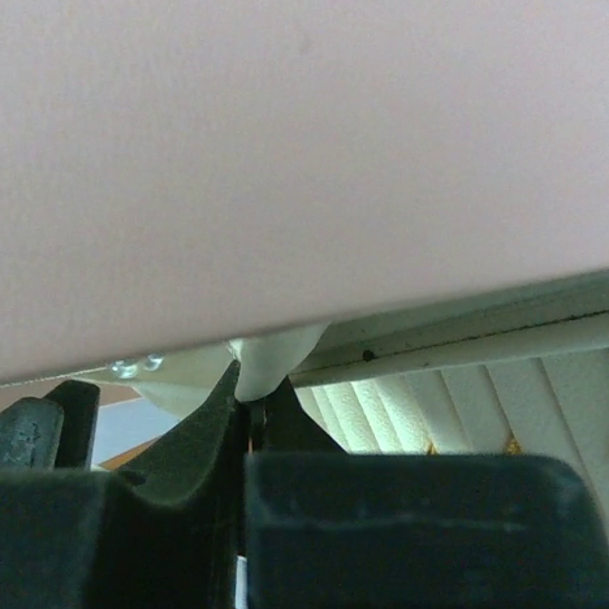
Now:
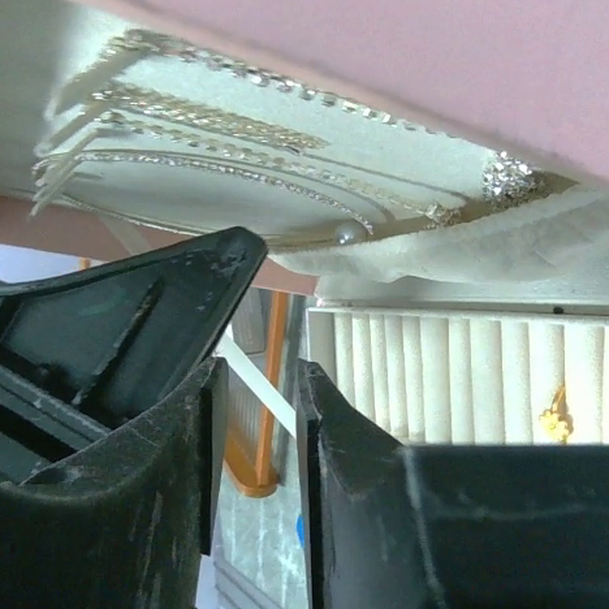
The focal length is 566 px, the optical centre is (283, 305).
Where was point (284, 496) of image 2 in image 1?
hidden
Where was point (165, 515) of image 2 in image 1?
on the gripper
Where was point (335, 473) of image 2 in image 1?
on the gripper
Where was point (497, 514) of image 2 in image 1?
on the gripper
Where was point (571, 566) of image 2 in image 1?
on the gripper
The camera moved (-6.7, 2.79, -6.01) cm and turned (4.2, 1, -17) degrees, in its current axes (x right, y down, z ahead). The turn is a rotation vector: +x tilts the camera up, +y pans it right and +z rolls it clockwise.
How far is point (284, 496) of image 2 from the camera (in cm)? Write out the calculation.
In image 1: hidden, so can't triangulate
Estimated depth ≈ 54.4 cm
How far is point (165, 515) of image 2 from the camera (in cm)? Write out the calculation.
In image 1: it moves with the camera, so can't triangulate
Estimated depth ≈ 8.2 cm
